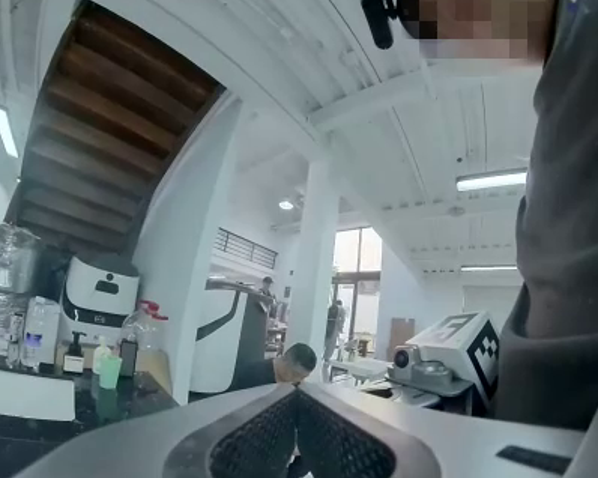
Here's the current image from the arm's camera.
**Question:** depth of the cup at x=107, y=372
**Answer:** Roughly 0.47 m

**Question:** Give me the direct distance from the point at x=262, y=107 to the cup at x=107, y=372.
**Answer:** Roughly 1.83 m

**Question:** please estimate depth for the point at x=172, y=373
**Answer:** Roughly 0.99 m

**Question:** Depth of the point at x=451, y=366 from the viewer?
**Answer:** Roughly 0.15 m

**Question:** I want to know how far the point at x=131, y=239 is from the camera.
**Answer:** Roughly 2.23 m

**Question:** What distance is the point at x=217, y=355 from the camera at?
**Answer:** Roughly 1.41 m

